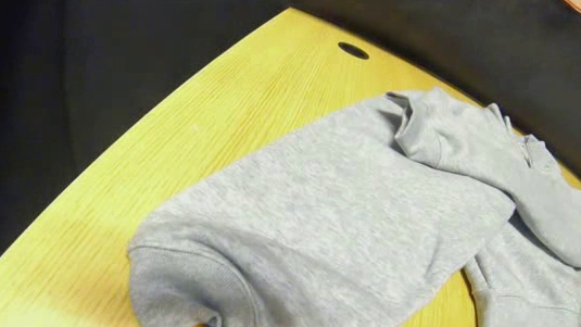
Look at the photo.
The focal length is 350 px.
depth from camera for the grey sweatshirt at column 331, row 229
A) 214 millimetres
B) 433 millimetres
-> A
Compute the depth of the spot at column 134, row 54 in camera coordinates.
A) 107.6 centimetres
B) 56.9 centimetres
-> B
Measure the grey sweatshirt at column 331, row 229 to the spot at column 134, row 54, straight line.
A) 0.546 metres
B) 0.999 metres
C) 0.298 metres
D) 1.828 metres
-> A
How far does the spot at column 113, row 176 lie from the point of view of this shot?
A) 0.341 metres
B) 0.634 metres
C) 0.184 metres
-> C
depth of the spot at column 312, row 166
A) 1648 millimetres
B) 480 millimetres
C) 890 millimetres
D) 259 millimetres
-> D
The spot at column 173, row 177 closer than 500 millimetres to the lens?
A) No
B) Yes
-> B
